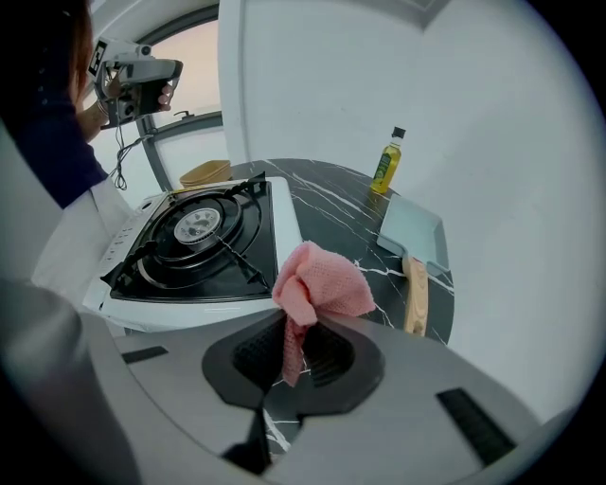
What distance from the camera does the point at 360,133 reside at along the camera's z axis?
68.2cm

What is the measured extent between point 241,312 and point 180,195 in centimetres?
26.1

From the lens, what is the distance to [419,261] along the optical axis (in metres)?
0.197

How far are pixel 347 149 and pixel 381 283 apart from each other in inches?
32.91

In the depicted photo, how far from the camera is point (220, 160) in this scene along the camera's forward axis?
43.7 centimetres

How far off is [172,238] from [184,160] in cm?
133.4

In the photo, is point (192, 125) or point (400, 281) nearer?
point (400, 281)

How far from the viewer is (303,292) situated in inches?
3.74

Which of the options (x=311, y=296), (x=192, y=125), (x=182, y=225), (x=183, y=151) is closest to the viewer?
(x=311, y=296)

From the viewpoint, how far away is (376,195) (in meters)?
0.416

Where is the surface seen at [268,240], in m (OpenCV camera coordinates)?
(-0.037, 0.001, 0.160)

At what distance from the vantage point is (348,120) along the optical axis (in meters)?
0.639

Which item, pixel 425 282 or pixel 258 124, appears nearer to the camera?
pixel 425 282

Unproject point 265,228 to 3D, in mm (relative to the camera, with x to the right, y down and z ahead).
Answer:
(-43, -13, 172)

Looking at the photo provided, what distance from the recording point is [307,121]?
656mm

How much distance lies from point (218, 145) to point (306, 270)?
1254mm

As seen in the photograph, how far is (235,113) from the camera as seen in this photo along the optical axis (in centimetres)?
56.4

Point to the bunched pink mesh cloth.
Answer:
(323, 284)
